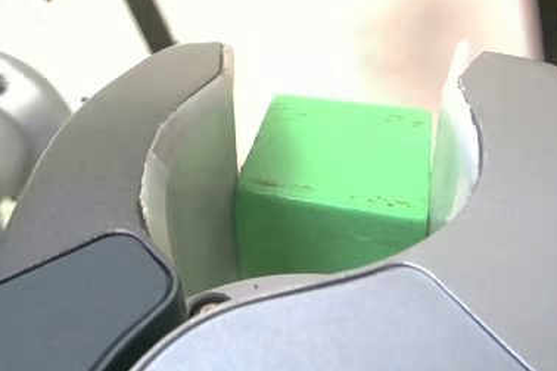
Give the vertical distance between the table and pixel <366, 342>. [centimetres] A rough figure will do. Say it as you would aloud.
Twenty-three centimetres.
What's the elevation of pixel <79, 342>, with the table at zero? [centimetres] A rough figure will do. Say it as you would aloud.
Twenty-three centimetres.
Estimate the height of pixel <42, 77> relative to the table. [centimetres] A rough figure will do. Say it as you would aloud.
Zero centimetres.
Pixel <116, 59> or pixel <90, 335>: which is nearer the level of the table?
Pixel <116, 59>.
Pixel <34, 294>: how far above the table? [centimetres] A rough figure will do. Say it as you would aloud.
Twenty-three centimetres.
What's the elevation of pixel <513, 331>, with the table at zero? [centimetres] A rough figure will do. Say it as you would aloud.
Twenty-three centimetres.
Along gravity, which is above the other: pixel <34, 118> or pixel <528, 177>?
Pixel <528, 177>.
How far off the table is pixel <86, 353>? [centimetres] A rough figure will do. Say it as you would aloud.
Twenty-three centimetres.
